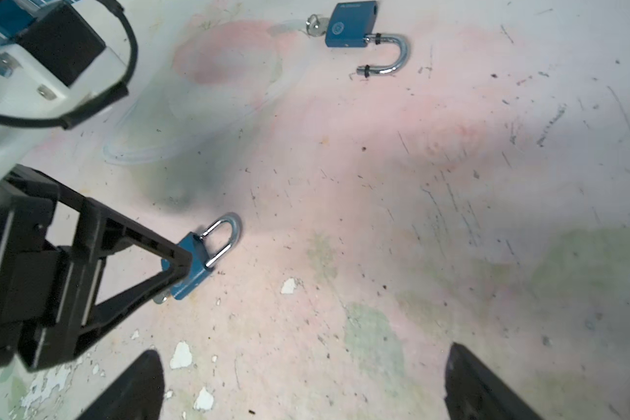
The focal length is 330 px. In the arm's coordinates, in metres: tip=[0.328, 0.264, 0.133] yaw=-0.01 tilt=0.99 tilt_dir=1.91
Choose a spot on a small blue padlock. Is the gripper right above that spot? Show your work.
Small blue padlock: pixel (203, 264)
Spot straight below the gripper: (391, 351)
Offset right in the image ≈ -0.138 m
Offset up in the image ≈ 0.057 m
Image right, in the arm's axes = (cos(yaw), sin(yaw)) = (cos(-0.01), sin(-0.01)) = (1.000, -0.010)
Image up, in the arm's axes = (-sin(yaw), cos(yaw)) = (0.010, 1.000)
Move = offset right · image right + offset up · image up = -0.138 · (1.000, -0.010) + 0.057 · (0.010, 1.000) = (-0.137, 0.058) m
New position = tip + move = (0.328, 0.264) + (-0.137, 0.058) = (0.191, 0.322) m
Length of the move = √((-0.137)² + 0.058²) = 0.149 m
Lined up (within 0.02 m)? 0.149 ≥ 0.02, so no
